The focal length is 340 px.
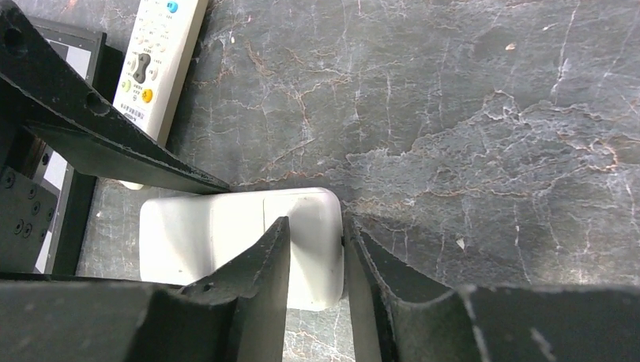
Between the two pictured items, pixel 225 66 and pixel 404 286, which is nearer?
pixel 404 286

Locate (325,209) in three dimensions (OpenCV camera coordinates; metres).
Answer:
(0.003, 0.012, 0.147)

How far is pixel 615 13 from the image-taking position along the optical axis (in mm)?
111

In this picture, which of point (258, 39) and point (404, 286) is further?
point (258, 39)

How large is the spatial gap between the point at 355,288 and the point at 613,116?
100mm

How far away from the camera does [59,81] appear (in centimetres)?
11.7

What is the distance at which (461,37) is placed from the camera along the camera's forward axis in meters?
0.14

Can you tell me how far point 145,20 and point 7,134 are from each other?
119 mm

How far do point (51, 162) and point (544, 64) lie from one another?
0.33 metres

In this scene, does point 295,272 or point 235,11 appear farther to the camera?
point 235,11

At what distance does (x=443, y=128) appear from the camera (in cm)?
13.7

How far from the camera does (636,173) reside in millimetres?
106

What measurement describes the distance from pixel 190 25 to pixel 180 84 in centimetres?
3.4

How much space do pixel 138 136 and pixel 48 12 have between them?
0.31 metres

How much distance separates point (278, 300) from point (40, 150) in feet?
0.46

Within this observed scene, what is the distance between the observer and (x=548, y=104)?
0.390 ft

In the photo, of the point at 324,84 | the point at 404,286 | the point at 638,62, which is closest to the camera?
the point at 404,286

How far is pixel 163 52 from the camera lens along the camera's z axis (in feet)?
0.66

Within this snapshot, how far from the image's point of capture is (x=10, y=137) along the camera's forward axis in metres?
0.12

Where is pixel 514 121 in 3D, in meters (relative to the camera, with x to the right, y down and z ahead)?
(0.071, -0.022, 0.124)

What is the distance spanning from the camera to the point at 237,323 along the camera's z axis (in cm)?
5.2

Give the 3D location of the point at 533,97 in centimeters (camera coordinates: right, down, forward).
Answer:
(7.7, -3.0, 12.1)

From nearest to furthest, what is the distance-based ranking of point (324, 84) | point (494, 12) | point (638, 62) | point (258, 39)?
point (638, 62) → point (494, 12) → point (324, 84) → point (258, 39)
